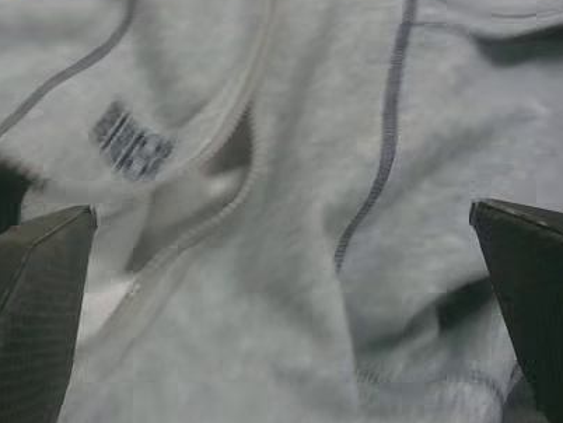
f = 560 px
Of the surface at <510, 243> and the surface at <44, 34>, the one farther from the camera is the surface at <44, 34>.
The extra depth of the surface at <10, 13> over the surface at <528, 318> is 11.2 cm.
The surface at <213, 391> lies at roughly 14.8 cm from the camera.
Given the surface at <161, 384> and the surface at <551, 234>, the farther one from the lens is the surface at <161, 384>.
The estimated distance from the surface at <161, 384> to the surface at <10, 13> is 15.5 cm.
